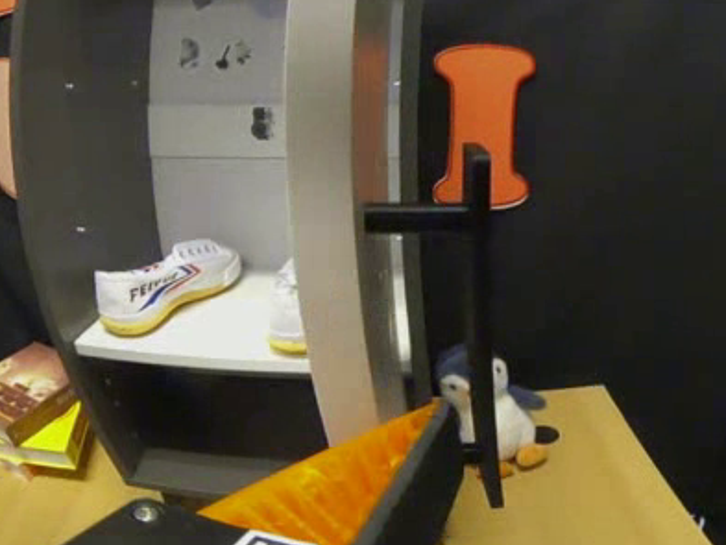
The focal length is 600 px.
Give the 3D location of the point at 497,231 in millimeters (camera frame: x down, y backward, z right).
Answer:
(-83, -1058, 239)

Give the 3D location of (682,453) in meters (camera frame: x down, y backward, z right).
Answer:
(0.504, -1.188, 0.665)

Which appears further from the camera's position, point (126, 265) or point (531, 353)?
point (531, 353)

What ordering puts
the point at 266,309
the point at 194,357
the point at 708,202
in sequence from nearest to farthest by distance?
the point at 194,357
the point at 266,309
the point at 708,202

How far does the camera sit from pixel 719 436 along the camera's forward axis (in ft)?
3.810

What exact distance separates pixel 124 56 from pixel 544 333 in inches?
35.10

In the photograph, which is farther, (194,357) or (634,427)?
(634,427)

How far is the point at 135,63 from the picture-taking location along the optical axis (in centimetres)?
70.2

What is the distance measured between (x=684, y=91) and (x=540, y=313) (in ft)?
1.784

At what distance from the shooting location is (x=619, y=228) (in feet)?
3.339

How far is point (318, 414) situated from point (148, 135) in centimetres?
45.6

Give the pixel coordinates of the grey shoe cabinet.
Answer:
(50, 80)

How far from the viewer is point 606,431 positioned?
2.752 ft

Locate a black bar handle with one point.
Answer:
(477,322)

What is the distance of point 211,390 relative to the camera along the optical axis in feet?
2.667

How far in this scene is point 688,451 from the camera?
118.6cm

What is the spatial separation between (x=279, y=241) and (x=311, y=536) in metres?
0.720

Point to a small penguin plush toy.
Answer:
[505, 411]

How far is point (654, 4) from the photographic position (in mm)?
851

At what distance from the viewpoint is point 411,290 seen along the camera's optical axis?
0.530 metres
